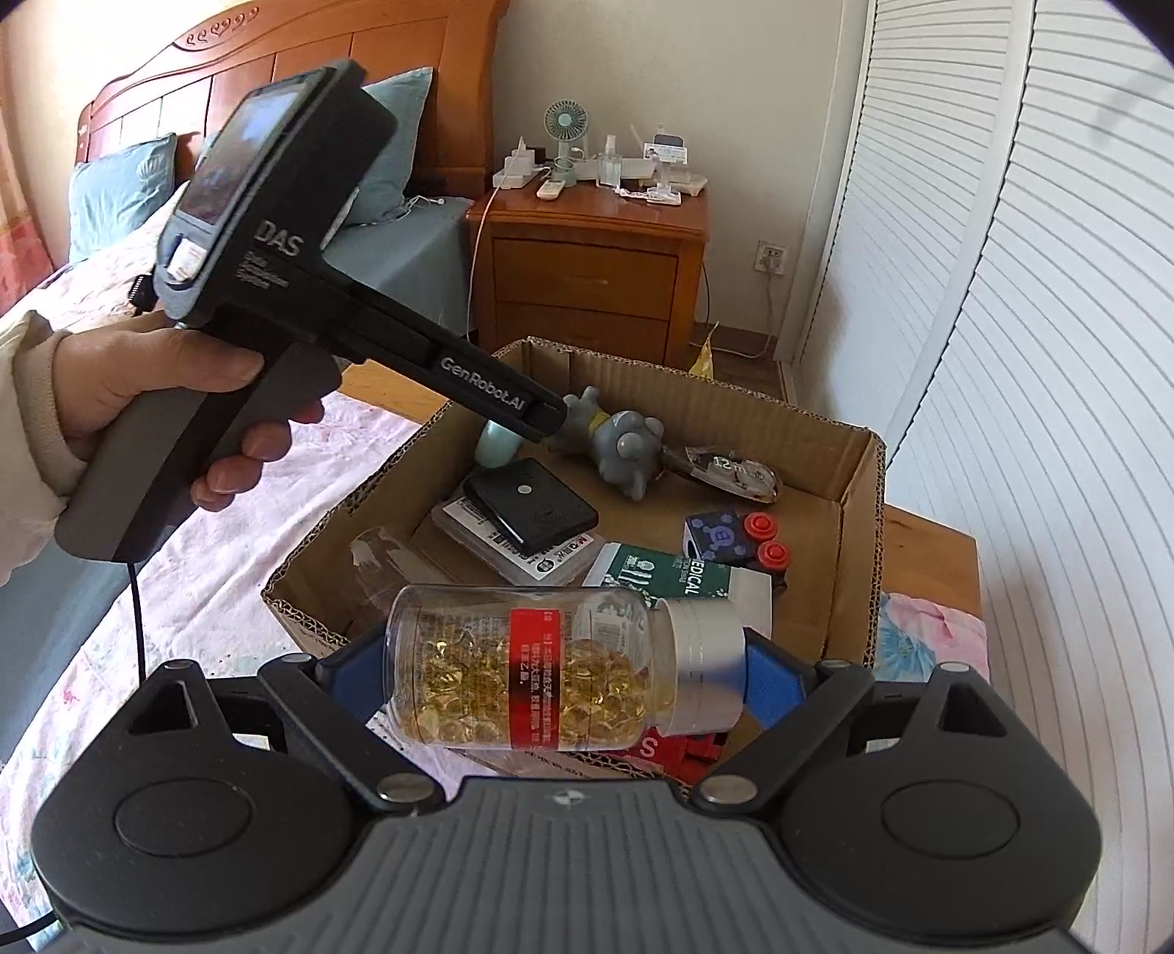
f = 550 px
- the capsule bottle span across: 3.8 centimeters
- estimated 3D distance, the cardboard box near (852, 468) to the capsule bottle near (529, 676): 29.2 centimeters
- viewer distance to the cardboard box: 32.4 centimeters
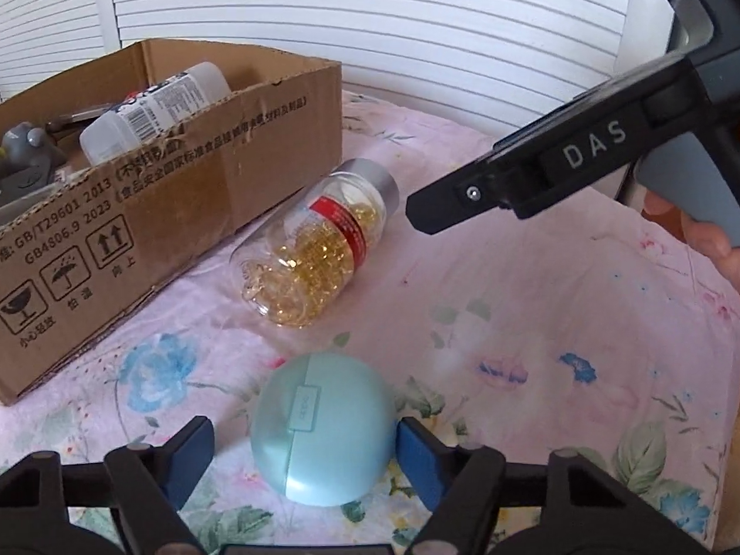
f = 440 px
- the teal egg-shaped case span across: 5.0 centimeters
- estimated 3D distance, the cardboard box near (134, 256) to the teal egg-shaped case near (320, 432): 11.6 centimeters
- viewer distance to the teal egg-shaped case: 14.1 centimeters
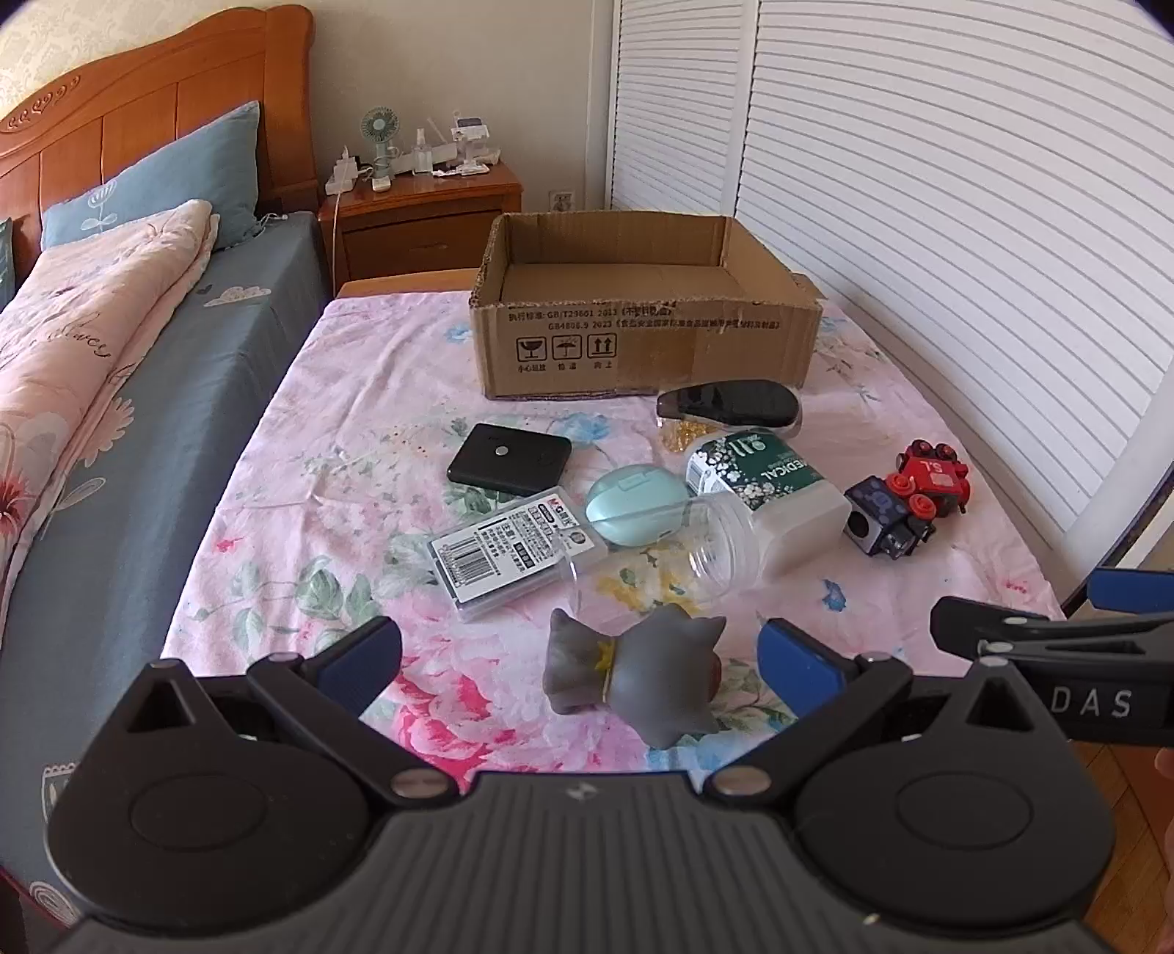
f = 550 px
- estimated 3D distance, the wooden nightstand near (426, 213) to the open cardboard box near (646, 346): 97.1 centimeters
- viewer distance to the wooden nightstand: 108.3 centimeters
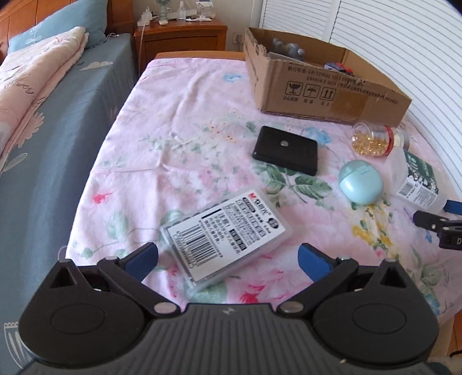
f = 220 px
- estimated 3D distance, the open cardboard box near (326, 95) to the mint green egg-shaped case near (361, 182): 12.6 centimeters
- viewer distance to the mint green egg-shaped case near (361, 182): 18.0 centimeters
